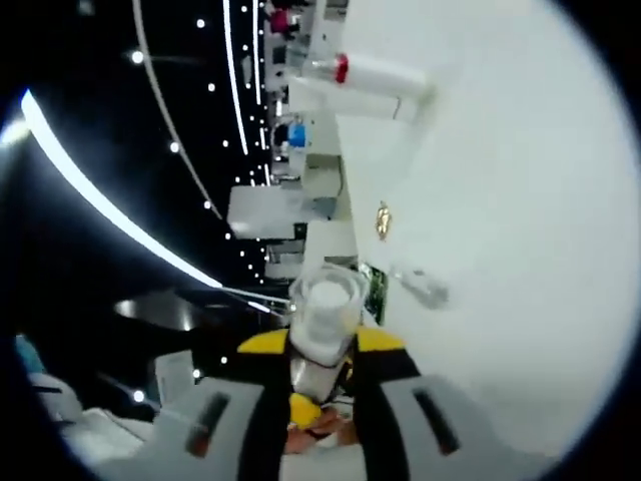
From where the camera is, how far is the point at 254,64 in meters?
3.849

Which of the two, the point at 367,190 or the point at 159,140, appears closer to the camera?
the point at 367,190

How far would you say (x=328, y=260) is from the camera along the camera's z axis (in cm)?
205.8

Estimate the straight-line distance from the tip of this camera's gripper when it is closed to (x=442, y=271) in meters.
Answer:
0.172

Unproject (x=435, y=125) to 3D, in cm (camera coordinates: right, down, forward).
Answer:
(14.8, -14.6, 21.6)

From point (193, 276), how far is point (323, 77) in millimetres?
3501

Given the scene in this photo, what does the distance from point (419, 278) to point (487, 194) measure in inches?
6.25

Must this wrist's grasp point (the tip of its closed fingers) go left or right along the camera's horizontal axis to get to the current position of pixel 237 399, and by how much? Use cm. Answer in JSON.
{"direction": "left", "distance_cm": 4.0}

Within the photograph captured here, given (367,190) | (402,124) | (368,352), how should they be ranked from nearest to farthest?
(368,352), (402,124), (367,190)

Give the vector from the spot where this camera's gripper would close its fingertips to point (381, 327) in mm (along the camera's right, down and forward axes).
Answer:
(115, 134, 276)

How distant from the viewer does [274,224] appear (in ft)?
15.611

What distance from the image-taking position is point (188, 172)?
10.030 feet

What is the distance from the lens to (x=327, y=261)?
206.2 centimetres

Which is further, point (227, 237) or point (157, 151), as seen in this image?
point (227, 237)

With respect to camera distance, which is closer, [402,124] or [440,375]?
[440,375]

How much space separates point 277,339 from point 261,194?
500.3 centimetres

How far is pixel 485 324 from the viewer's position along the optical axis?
0.476 ft

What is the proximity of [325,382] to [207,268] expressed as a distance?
451.2 centimetres

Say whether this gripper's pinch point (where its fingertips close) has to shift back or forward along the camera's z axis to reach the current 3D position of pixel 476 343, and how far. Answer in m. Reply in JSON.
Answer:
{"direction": "forward", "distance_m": 0.024}

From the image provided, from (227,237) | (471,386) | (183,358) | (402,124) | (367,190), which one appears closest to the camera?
(471,386)

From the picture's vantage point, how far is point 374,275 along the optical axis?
0.455 m

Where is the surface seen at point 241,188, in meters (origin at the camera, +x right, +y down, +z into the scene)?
(-1.970, -1.214, 4.838)

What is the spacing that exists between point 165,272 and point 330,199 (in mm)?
3447

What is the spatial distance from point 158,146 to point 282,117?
3794 mm

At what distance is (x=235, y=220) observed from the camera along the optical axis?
15.298 feet

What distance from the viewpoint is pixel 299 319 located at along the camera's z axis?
0.316ft

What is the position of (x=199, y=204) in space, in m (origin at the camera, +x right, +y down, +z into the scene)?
(-2.409, -0.654, 3.623)
